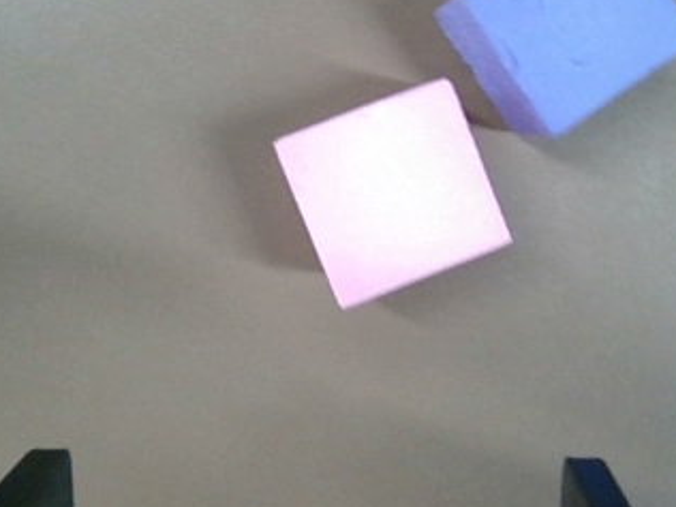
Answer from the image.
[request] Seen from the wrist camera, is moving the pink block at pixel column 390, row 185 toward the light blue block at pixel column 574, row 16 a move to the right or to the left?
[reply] right
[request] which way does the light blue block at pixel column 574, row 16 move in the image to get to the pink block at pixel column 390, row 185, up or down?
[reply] down
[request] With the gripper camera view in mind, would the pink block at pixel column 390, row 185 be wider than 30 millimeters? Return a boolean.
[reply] true
